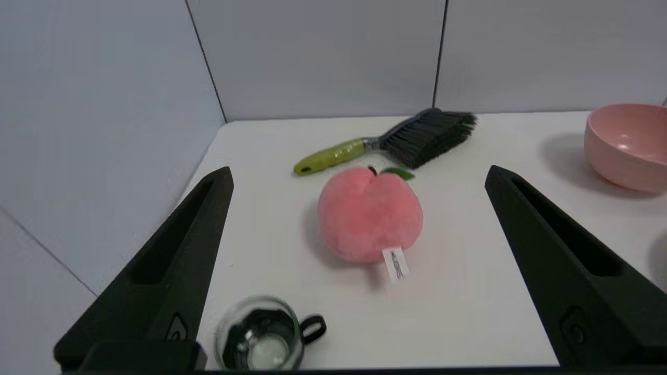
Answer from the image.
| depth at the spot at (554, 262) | 8.2 cm. |
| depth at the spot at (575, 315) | 7.6 cm. |
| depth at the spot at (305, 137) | 59.5 cm. |
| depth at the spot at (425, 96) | 60.4 cm. |
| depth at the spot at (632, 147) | 48.5 cm. |
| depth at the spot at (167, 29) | 46.9 cm. |
